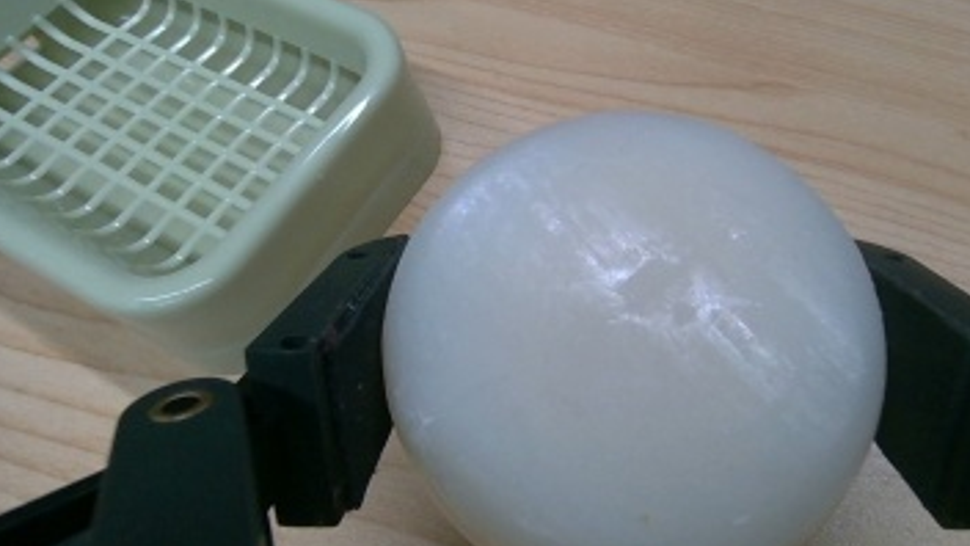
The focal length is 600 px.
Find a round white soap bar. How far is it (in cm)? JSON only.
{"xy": [635, 329], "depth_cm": 6.9}
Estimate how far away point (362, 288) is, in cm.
8.2
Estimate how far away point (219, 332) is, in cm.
11.8
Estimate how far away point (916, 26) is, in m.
0.175
